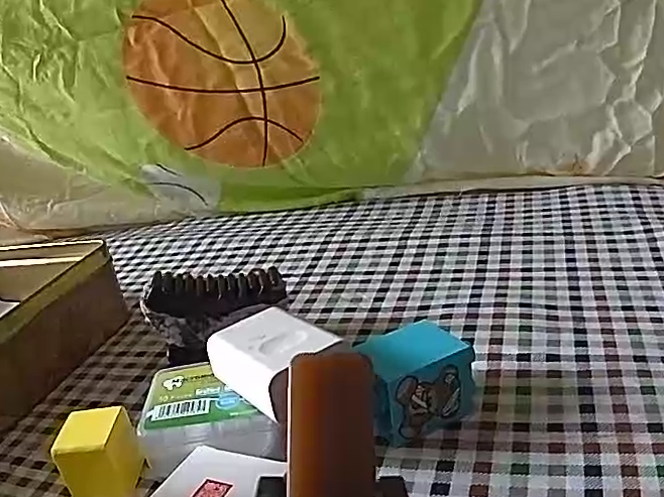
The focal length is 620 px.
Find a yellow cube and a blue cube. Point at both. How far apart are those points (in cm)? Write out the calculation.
Yellow cube: pixel (95, 449), depth ≈ 21.8 cm
Blue cube: pixel (420, 366), depth ≈ 22.6 cm
Offset in the image plane ≈ 12.4 cm
Depth offset = 22.6 − 21.8 = 0.8 cm
Straight-line distance = √(offset in the image plane² + depth offset²) = √(12.4² + 0.8²) = 12.4 cm
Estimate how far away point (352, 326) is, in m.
0.328
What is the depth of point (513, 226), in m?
0.408
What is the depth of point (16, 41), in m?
0.442
